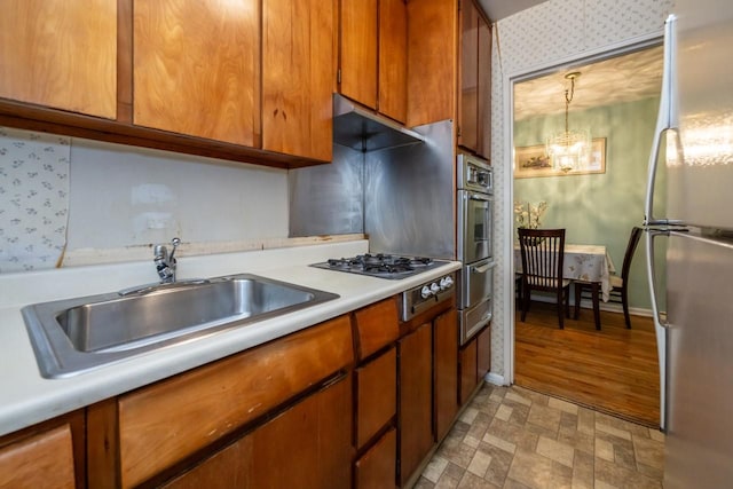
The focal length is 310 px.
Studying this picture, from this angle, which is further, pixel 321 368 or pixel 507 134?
pixel 507 134

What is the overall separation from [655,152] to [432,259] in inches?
39.9

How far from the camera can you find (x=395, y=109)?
69.2 inches

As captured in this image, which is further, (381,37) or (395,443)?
(381,37)

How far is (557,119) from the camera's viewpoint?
4.12 meters

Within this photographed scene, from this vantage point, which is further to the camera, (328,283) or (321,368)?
(328,283)

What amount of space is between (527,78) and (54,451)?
8.64 feet

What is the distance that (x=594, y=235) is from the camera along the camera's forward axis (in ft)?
12.7

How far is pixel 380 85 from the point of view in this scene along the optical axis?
1642 millimetres

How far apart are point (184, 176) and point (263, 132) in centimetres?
39

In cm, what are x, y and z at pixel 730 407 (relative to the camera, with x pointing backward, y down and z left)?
(-55, 29, -65)

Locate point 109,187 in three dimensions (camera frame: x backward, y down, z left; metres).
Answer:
(-1.03, -0.19, 0.87)

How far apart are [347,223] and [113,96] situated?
1.28 metres

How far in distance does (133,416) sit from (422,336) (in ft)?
3.29

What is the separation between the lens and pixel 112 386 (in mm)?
458

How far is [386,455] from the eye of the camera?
1074 mm

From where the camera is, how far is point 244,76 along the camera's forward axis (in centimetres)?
103

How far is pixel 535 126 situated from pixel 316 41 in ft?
13.4

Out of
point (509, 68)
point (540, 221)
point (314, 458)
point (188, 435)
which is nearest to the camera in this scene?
point (188, 435)

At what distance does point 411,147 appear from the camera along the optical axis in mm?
1832

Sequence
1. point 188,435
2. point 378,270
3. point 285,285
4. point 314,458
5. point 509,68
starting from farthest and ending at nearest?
point 509,68 > point 378,270 > point 285,285 > point 314,458 > point 188,435

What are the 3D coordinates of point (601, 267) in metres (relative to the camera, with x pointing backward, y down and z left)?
(-3.13, 0.23, -2.41)

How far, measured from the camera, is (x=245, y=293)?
3.85 feet
